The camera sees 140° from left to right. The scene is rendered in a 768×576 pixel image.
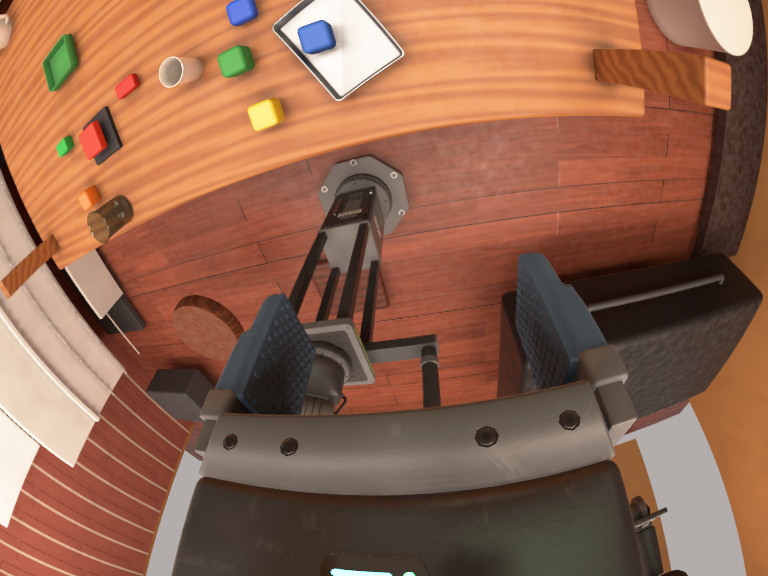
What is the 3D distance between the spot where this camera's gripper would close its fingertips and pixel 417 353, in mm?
524

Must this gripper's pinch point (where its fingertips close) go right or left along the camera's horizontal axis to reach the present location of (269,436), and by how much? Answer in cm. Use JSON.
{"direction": "left", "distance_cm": 3.6}

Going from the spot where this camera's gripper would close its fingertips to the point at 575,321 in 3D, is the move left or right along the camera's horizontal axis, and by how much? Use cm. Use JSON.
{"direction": "right", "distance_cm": 4.6}

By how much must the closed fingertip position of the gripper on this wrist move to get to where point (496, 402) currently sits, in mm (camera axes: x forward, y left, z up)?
(-70, -15, -15)

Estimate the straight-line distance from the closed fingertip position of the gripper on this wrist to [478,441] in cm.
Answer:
7.9

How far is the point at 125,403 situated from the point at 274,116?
10.512 ft

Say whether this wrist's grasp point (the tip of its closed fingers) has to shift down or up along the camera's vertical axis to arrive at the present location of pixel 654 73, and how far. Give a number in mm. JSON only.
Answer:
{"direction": "up", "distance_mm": 267}

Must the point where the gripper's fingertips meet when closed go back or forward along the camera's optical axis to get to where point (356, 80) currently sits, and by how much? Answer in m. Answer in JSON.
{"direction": "forward", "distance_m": 0.256}

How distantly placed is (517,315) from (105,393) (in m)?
2.455

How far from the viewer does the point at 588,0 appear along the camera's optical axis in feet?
0.851

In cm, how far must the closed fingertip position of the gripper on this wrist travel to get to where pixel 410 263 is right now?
143.8

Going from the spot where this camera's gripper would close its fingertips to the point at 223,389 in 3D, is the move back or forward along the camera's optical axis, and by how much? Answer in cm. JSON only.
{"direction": "back", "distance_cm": 4.1}

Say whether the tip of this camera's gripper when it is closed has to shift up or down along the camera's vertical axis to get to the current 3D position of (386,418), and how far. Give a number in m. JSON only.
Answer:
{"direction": "down", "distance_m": 0.020}

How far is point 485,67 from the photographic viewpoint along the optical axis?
36.3 cm

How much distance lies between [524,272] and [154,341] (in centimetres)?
287.6

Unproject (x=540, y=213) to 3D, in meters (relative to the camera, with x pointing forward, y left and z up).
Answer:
(1.338, -0.745, 0.355)

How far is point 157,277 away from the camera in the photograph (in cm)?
169.9

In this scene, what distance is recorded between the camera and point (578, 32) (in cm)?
30.0

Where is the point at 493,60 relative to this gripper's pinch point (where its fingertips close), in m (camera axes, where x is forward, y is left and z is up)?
(0.224, -0.151, 0.341)

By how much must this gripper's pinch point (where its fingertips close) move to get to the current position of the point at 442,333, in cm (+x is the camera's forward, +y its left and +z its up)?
(172.1, -34.3, -26.5)
